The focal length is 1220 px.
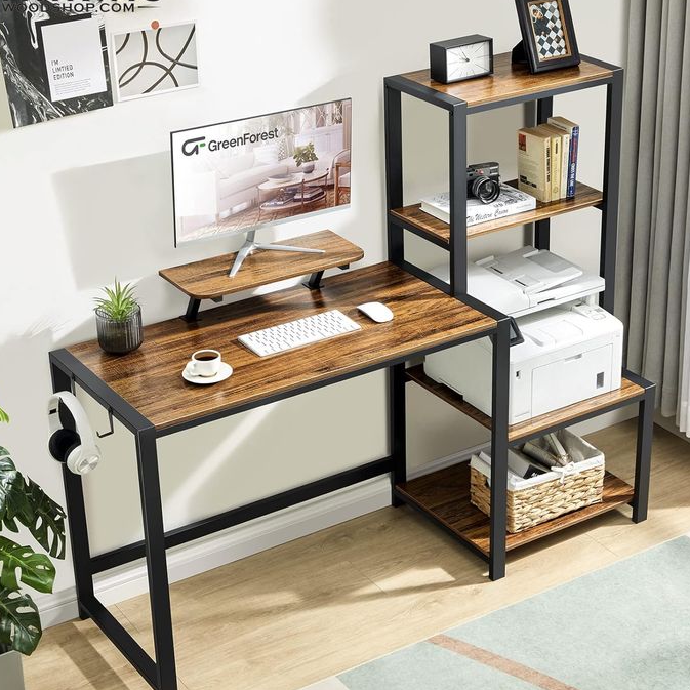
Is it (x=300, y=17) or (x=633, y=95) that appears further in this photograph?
(x=633, y=95)

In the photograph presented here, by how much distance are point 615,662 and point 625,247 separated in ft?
4.80

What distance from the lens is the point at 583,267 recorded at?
13.1ft

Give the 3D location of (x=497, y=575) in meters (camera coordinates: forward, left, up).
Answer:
(3.45, -0.43, -0.66)

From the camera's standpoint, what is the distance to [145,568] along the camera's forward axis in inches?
137

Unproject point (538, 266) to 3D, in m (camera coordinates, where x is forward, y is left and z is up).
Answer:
(3.52, -0.56, 0.23)

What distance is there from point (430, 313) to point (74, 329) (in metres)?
0.92

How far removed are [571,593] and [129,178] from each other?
5.40 feet

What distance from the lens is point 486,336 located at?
324cm

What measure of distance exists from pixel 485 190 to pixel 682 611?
1266 millimetres

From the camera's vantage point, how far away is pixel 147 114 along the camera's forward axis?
9.98 ft

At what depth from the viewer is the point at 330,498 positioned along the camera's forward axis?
372 cm

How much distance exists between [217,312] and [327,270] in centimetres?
34

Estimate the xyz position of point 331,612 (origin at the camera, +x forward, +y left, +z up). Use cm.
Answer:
(336, 4, -74)

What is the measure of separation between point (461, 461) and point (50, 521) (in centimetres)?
154

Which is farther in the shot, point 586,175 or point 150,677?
point 586,175

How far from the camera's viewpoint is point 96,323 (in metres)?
3.04

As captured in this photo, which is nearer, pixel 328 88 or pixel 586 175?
pixel 328 88

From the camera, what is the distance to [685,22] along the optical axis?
3.59 metres

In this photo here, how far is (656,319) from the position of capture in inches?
156

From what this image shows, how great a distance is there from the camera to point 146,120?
304 centimetres
